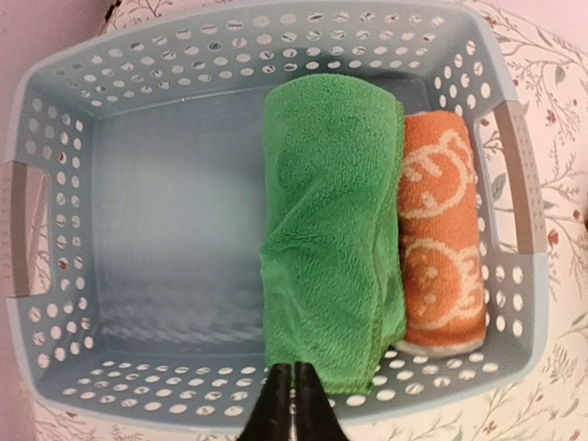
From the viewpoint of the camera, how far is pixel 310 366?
0.087 meters

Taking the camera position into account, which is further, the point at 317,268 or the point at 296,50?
the point at 296,50

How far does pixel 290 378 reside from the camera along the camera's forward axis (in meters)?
0.084

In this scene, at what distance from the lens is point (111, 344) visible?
0.662ft

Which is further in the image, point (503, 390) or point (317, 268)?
point (503, 390)

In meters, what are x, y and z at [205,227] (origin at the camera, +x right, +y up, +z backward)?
(-0.059, -0.008, -0.209)

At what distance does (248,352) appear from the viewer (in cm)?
20.0

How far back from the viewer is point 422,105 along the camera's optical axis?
0.212m

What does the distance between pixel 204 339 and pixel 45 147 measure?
17.6 centimetres

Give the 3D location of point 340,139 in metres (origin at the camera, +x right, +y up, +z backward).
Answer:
(0.022, 0.035, -0.138)

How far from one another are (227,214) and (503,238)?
20.8 cm

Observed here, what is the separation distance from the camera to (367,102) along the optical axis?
0.454ft

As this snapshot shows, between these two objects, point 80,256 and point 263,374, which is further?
point 80,256

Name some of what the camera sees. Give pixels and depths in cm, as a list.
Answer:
- basket (55, 367): 14.4 cm
- green towel (331, 230): 13.2 cm

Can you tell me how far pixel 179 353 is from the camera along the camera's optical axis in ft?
0.659

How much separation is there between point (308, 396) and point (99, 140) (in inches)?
9.46

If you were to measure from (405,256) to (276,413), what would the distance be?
0.116m

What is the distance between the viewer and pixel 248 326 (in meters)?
0.202
